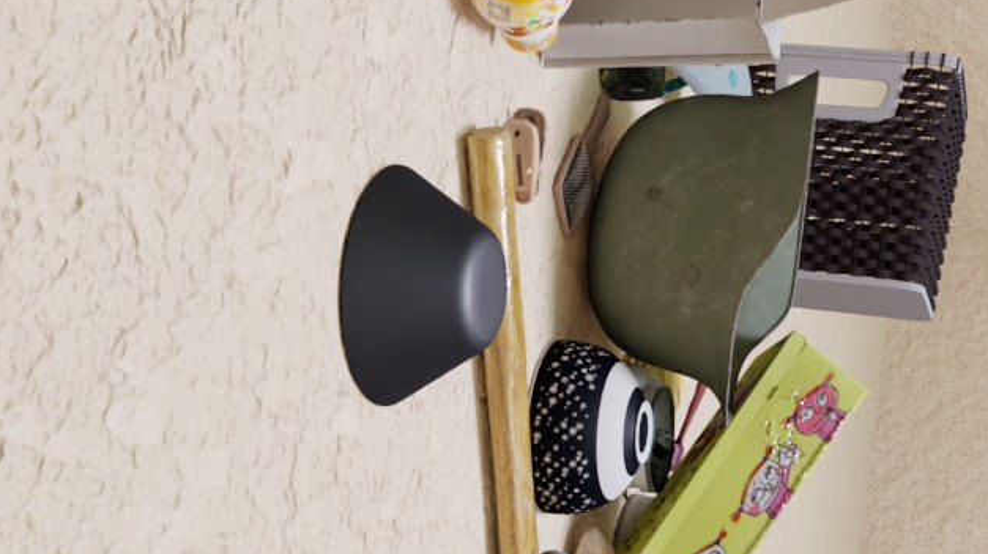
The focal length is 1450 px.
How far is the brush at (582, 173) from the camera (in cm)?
104.4
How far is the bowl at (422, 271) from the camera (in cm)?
73.4
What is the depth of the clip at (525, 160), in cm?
90.1
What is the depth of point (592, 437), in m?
0.963
